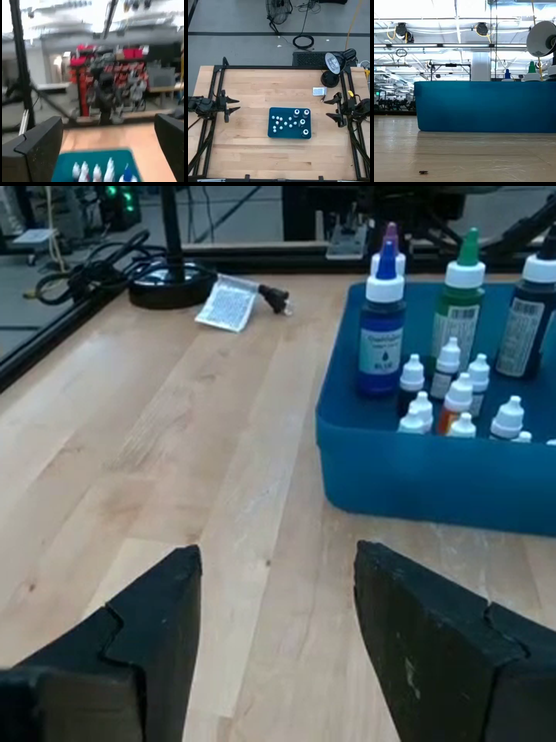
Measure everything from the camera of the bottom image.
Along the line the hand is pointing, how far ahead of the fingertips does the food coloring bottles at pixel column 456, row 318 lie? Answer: 0.321 meters
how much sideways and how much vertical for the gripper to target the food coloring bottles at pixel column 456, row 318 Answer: right by 0.173 meters, up by 0.033 meters
